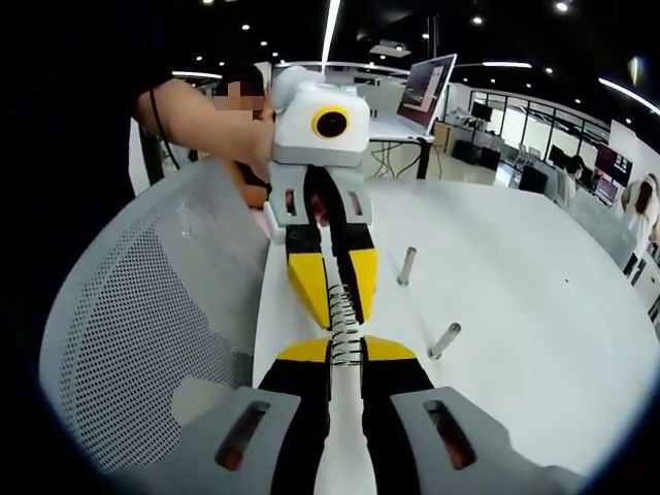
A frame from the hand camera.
- the spot at pixel (x=359, y=249) camera depth (mm): 153
- sensor-to-spot at pixel (x=179, y=170) distance (mm): 199
- distance from camera to the spot at pixel (x=435, y=85) (mm): 420
- estimated depth of the spot at pixel (x=394, y=216) (mm): 444
- estimated depth of the spot at pixel (x=292, y=227) (mm): 148
- spatial distance the spot at pixel (x=394, y=216) to the spot at pixel (x=435, y=85) (mm): 383
- the spot at pixel (x=353, y=234) camera range (mm): 157
- distance camera to the spot at pixel (x=395, y=322) (mm): 242
